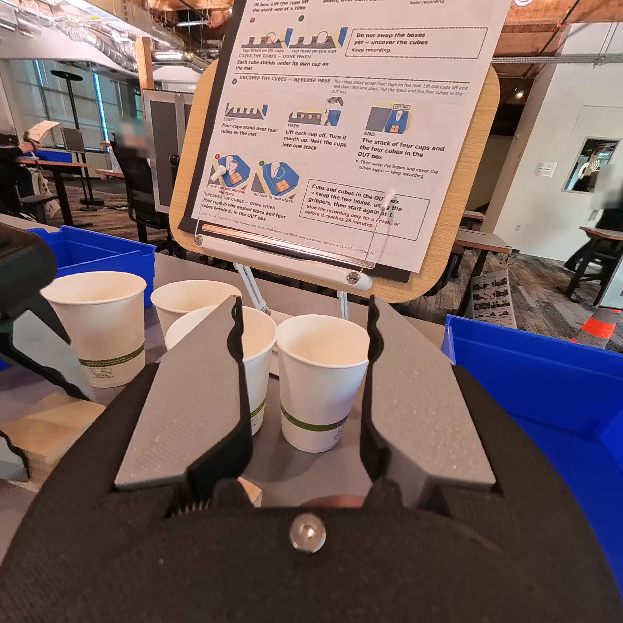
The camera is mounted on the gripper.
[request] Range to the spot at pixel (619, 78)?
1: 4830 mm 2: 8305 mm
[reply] 1: 4830 mm
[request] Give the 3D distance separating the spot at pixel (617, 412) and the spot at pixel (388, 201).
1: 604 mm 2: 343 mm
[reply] 2: 343 mm
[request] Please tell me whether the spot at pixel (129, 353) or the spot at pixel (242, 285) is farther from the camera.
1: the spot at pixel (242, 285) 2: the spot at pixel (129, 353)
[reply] 1: the spot at pixel (242, 285)
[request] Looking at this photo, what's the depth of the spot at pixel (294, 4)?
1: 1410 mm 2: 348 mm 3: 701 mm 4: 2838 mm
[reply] 2: 348 mm
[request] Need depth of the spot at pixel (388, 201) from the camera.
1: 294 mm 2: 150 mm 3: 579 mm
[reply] 1: 294 mm
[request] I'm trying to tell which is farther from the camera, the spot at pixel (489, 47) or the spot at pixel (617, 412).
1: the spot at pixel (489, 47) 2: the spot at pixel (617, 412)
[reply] 2: the spot at pixel (617, 412)
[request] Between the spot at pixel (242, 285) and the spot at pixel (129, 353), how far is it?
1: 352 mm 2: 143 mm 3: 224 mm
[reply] 1: 352 mm
